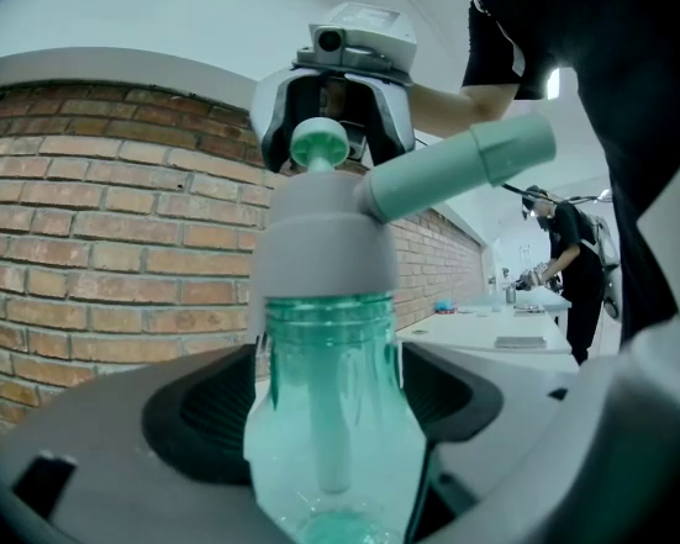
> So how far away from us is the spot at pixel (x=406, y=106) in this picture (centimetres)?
About 9.9 cm from the camera.
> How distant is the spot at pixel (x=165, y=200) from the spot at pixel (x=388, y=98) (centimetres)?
About 43.4 cm.
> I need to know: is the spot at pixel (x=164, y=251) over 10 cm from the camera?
Yes.
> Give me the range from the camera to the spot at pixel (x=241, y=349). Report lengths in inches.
Roughly 3.0 in.
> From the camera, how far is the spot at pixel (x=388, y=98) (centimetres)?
I'd say 9.9 cm.
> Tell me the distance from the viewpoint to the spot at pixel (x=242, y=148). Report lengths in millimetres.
It's about 390 mm away.
